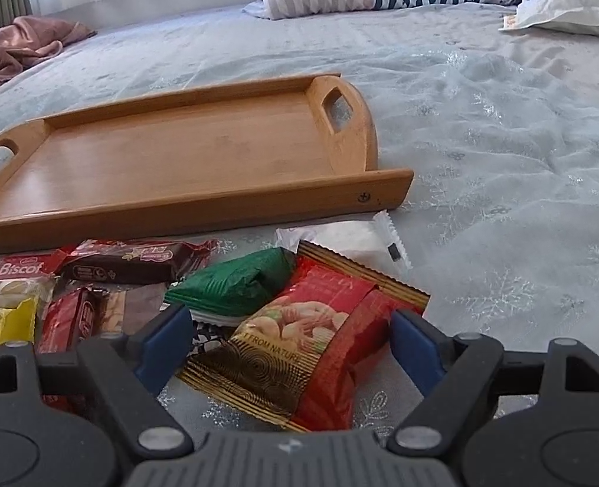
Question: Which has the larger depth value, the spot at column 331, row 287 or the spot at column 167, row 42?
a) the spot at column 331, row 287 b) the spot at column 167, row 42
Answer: b) the spot at column 167, row 42

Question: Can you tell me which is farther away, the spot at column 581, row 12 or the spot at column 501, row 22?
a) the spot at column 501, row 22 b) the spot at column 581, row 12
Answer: a) the spot at column 501, row 22

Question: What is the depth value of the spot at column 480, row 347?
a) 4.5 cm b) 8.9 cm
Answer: b) 8.9 cm

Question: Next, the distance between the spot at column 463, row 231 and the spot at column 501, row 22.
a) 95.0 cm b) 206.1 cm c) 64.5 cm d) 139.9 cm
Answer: a) 95.0 cm

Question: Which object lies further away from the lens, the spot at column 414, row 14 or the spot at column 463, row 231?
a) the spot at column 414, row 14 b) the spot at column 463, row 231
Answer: a) the spot at column 414, row 14

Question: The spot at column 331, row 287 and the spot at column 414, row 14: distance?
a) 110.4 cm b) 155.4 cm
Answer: a) 110.4 cm

